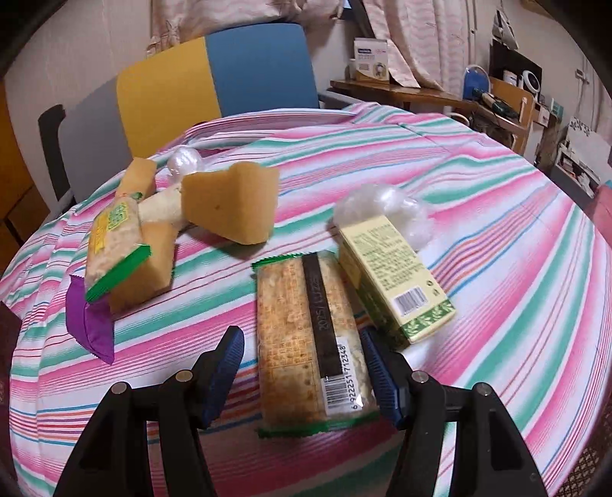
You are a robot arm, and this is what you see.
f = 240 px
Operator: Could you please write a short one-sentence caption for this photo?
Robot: A robot gripper reaches towards packaged items and tan blocks on a striped cloth.
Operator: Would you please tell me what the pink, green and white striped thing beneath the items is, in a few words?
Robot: A striped cloth
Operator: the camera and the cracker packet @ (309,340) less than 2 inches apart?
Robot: no
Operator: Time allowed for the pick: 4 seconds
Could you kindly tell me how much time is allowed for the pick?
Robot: The time allowed for the pick is 4 seconds.
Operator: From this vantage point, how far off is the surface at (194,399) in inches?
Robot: 2.5
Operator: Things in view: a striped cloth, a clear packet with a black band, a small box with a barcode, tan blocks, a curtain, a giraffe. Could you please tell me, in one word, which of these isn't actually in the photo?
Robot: Giraffe
